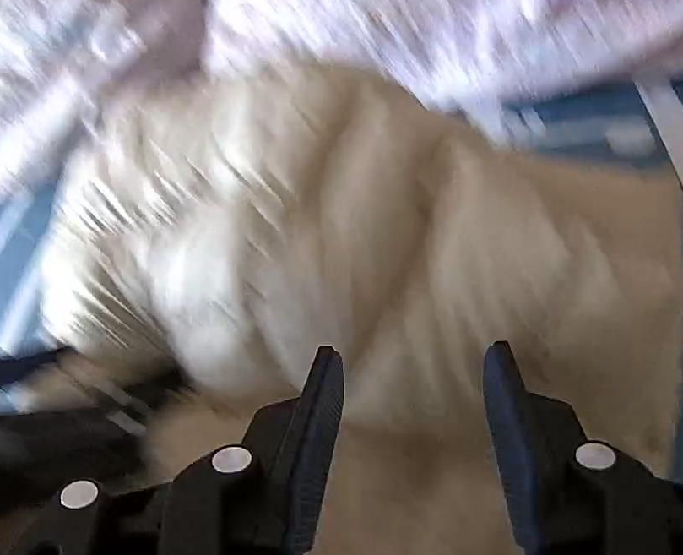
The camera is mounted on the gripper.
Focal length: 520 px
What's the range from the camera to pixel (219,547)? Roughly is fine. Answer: About 0.06 m.
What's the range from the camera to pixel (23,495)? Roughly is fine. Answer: About 0.12 m.
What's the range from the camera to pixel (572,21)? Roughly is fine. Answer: About 0.28 m.
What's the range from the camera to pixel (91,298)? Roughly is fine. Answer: About 0.20 m.
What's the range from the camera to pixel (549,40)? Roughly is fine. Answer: About 0.30 m.
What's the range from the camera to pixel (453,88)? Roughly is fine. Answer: About 0.34 m.
